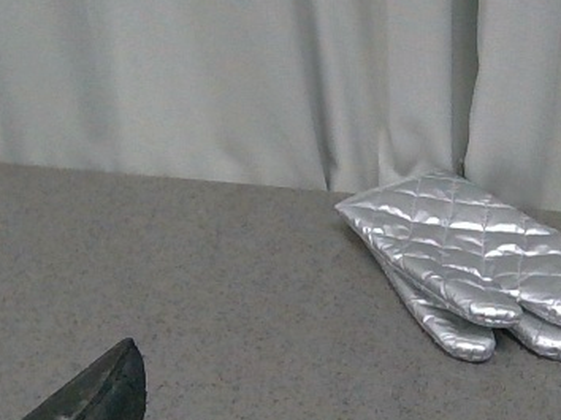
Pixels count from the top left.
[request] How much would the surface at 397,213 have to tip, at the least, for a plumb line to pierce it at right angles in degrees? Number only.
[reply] 8
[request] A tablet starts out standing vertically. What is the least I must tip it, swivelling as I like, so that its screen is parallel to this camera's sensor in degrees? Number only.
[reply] 31
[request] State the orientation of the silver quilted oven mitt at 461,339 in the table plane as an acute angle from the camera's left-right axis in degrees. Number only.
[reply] 56
